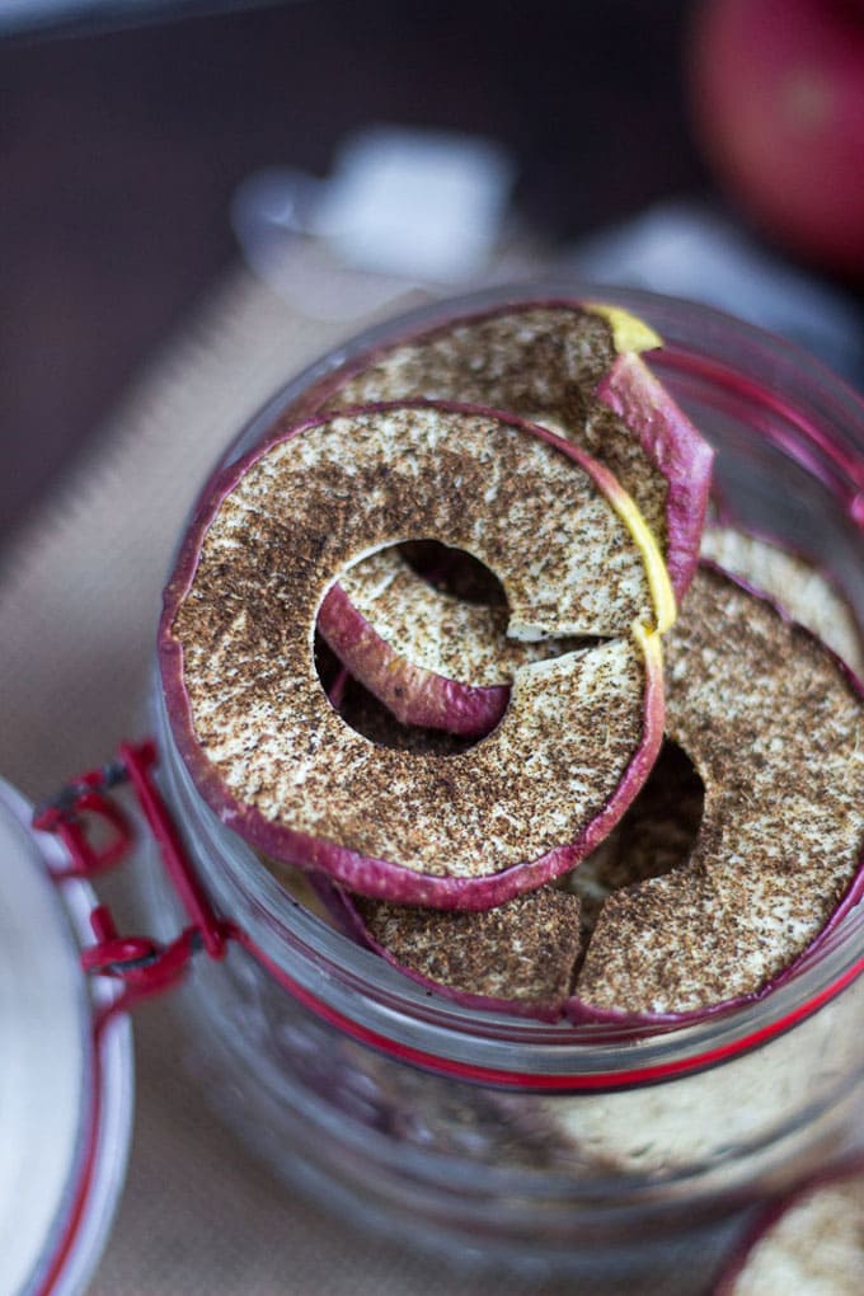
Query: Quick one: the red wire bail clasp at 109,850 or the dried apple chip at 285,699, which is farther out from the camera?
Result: The red wire bail clasp.
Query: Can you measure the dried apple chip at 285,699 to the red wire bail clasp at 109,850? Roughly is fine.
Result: ~3 in.
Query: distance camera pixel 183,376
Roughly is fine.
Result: ~16 in.
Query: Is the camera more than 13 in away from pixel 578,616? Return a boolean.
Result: False
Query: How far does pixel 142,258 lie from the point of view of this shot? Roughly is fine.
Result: ~18 in.
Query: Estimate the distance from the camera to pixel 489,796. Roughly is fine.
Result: ~10 in.
